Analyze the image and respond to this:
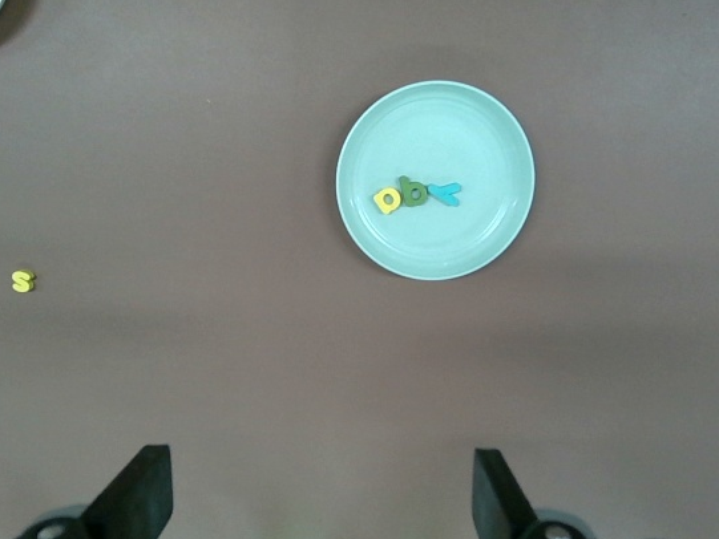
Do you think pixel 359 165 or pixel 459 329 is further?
pixel 459 329

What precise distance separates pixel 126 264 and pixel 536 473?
54.6 centimetres

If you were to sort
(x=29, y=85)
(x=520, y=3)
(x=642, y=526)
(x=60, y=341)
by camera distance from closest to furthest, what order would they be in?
(x=520, y=3) < (x=29, y=85) < (x=60, y=341) < (x=642, y=526)

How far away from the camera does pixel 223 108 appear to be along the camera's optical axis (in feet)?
1.726

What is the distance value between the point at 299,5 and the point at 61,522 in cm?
50.0

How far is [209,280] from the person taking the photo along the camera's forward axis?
576mm

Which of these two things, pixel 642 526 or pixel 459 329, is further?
pixel 642 526

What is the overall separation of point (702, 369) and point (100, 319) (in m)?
0.699

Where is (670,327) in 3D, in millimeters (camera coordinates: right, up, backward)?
(351, -65, -575)

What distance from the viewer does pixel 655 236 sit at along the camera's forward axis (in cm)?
54.9

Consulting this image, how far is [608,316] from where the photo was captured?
0.574 meters

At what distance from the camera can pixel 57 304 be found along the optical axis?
23.16 inches

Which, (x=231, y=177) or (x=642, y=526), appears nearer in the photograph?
(x=231, y=177)

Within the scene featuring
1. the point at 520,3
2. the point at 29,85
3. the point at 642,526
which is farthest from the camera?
the point at 642,526

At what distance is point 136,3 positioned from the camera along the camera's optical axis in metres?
0.503

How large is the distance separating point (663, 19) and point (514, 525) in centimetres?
55.1

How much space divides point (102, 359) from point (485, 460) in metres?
0.579

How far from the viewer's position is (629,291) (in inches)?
22.28

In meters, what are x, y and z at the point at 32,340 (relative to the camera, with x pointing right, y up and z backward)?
(-0.385, -0.084, -0.601)

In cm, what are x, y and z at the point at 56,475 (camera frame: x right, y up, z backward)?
(-38.7, -26.4, -65.0)

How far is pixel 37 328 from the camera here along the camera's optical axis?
1.958 feet

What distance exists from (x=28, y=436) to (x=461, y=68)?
669mm

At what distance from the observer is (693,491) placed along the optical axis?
0.630 meters
